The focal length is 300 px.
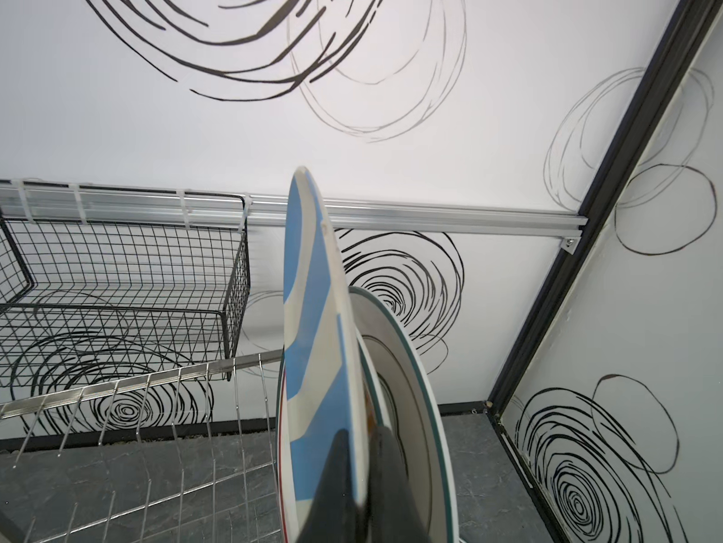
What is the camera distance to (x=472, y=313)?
578mm

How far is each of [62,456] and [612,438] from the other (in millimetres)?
885

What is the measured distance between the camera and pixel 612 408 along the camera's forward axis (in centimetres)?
46.5

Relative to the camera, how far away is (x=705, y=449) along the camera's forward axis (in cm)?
35.9

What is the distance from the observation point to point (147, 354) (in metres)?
0.515

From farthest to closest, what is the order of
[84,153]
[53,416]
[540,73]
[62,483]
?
[53,416] > [62,483] > [540,73] > [84,153]

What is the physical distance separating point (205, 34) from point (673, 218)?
1.965ft

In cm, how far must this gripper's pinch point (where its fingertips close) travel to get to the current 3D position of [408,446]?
7.1

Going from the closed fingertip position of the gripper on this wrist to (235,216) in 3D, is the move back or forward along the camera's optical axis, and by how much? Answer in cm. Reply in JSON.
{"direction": "forward", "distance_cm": 28.4}

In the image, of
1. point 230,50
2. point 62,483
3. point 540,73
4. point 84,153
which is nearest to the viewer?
point 230,50

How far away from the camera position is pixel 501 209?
469 millimetres

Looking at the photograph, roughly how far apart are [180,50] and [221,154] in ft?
0.334

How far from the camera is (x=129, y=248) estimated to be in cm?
38.9

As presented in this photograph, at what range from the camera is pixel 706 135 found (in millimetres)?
366

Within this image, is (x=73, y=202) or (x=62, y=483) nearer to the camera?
(x=73, y=202)

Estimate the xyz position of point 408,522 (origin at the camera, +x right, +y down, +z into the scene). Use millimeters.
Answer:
(9, 45, 59)

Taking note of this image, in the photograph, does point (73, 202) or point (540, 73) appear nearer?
point (73, 202)

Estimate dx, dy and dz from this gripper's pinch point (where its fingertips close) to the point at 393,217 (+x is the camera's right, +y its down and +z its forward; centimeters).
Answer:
(4.7, -12.2, 34.1)

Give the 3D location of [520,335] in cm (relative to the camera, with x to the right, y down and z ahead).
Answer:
(32.4, 12.2, 61.9)

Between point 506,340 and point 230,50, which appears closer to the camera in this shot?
point 230,50

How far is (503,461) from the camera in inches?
22.98

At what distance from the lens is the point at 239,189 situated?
39.4 cm

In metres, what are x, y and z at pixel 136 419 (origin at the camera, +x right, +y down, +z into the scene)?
(-0.425, 0.262, 0.571)

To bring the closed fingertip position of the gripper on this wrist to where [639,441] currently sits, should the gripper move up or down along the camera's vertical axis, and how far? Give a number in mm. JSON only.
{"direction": "down", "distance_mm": 174}

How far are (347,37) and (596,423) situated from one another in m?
0.635

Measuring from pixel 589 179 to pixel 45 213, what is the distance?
0.727 meters

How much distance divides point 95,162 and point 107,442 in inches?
18.37
